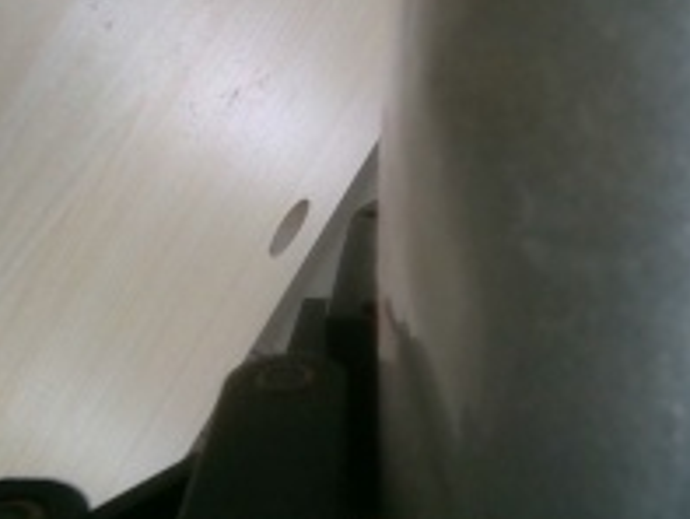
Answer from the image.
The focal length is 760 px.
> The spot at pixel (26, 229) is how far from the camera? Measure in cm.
30.9
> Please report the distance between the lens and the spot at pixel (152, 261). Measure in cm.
43.0
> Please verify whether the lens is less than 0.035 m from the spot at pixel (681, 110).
no
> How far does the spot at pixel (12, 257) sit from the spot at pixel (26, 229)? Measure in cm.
1.2
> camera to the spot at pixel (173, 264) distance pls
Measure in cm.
45.7
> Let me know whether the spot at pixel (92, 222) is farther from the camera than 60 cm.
no
